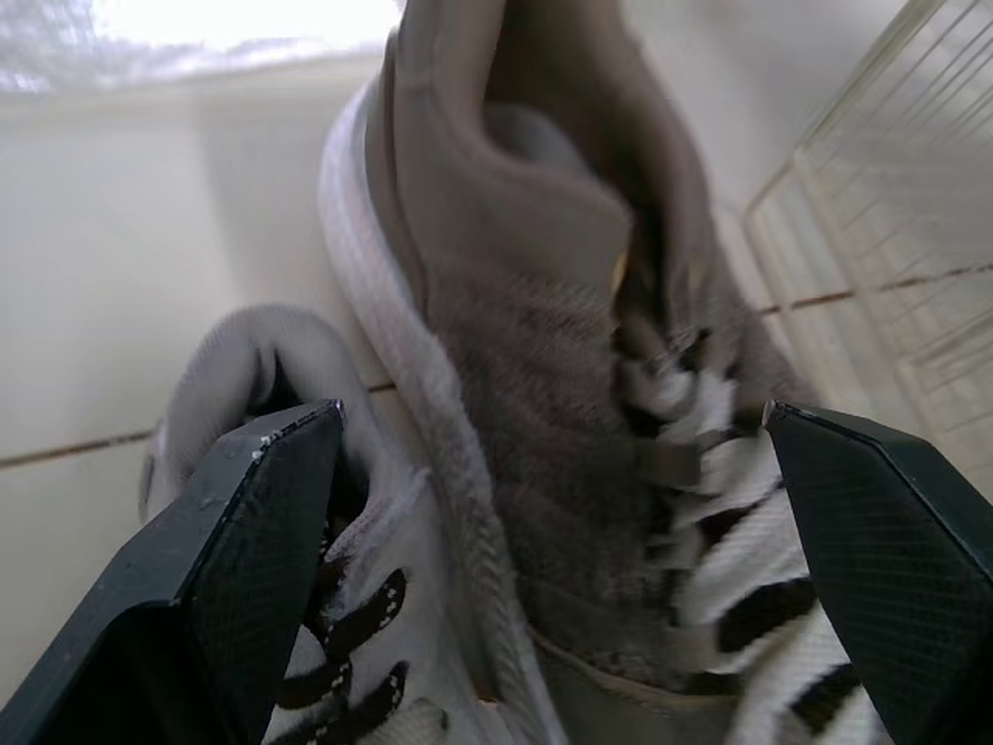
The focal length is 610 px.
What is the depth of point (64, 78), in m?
0.185
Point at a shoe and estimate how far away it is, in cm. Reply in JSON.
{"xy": [567, 337], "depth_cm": 12.5}
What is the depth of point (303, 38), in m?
0.210
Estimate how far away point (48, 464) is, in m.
0.143
